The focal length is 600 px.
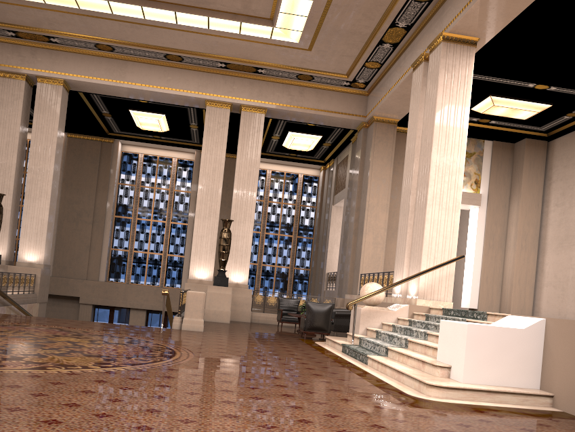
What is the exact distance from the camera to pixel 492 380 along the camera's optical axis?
6.51 meters

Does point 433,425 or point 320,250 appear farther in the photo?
point 320,250

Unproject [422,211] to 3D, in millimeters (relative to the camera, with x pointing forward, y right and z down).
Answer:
(11918, 2696, -90)

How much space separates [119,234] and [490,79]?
1578 cm

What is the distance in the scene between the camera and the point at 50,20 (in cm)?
1602

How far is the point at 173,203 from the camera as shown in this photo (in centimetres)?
2485

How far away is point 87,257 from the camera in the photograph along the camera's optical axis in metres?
23.5

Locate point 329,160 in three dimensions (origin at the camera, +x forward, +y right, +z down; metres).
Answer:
(24.12, 1.67, -2.19)

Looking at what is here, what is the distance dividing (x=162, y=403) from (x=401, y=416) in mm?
2010

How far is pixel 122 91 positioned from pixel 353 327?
1100 cm

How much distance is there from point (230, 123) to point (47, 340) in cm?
1312

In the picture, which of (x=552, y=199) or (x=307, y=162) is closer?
(x=552, y=199)

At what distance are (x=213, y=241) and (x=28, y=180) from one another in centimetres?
541

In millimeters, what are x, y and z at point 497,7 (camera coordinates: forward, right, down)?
(10985, 3725, -3663)

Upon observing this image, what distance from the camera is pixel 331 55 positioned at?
16319mm

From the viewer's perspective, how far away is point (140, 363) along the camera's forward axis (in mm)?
6709

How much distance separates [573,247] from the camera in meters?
16.3

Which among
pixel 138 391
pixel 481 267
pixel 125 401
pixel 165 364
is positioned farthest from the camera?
pixel 481 267

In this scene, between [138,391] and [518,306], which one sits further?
[518,306]

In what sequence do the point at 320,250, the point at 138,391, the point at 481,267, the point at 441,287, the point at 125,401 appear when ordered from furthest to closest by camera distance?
the point at 320,250 → the point at 481,267 → the point at 441,287 → the point at 138,391 → the point at 125,401

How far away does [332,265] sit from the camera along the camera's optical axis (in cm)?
2275

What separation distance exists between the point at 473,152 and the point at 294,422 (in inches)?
635

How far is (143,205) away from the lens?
24.7 m
